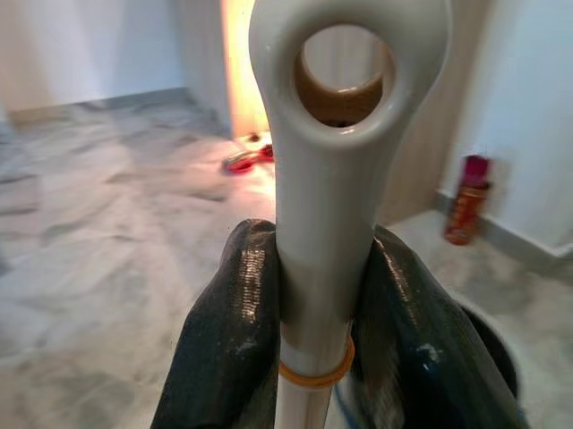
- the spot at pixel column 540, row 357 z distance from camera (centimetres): 90.9
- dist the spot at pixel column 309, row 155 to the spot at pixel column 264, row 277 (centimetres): 2.4
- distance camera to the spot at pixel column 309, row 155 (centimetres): 6.1
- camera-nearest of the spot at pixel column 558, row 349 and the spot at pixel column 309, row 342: spot at pixel column 309, row 342
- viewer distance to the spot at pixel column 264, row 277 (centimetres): 6.8
